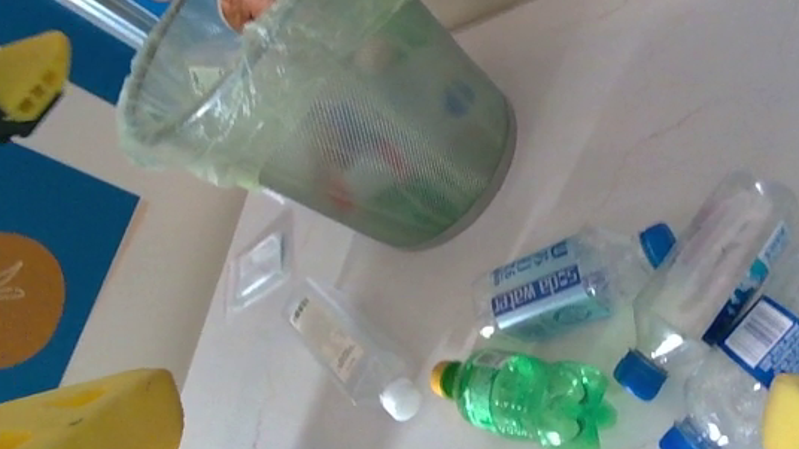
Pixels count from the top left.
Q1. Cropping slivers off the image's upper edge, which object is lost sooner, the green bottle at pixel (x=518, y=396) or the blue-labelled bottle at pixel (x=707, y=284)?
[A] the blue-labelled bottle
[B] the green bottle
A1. [A]

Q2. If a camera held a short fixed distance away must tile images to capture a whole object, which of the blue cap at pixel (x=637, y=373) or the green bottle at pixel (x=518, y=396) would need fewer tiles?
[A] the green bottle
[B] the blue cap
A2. [B]

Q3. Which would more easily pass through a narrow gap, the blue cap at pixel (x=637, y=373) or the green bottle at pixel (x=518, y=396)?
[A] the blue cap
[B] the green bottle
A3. [A]

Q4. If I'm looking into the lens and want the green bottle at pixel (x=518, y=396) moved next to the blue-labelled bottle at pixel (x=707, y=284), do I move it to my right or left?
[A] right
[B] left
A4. [B]

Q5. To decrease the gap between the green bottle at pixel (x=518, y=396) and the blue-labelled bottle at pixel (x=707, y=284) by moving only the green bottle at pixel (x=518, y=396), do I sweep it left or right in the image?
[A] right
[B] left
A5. [A]

